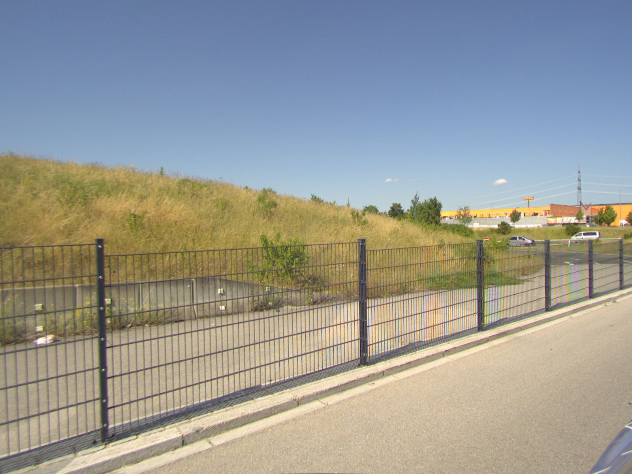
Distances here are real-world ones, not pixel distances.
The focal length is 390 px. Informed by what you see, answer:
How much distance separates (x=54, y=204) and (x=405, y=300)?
11849mm

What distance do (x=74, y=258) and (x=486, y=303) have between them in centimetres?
1050

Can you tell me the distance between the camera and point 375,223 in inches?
903

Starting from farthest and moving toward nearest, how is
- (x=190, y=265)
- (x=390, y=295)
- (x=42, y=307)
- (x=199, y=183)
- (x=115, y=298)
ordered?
1. (x=199, y=183)
2. (x=190, y=265)
3. (x=390, y=295)
4. (x=115, y=298)
5. (x=42, y=307)

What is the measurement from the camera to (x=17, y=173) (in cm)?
1630

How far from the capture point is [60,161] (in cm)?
2115

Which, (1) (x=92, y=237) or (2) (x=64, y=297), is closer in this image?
(2) (x=64, y=297)

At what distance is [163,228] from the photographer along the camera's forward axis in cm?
1352

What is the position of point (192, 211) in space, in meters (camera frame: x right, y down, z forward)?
(-4.97, -0.98, 15.89)

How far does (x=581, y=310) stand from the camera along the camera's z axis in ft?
25.5

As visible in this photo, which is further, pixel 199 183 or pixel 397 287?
pixel 199 183

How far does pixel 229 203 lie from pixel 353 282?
10.2m

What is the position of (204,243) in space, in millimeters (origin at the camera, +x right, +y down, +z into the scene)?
(-3747, 192, 13325)

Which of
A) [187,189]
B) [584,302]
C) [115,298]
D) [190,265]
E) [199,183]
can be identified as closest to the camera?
[115,298]

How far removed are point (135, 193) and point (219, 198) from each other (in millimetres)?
4348

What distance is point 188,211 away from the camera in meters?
15.1

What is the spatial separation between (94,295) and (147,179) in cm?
1532

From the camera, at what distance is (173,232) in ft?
45.9

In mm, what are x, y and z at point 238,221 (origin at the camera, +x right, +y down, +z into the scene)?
(-3499, -694, 17905)

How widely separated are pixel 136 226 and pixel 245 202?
931 cm

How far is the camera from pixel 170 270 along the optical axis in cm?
1156

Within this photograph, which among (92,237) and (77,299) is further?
(92,237)

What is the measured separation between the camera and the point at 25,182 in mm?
14434
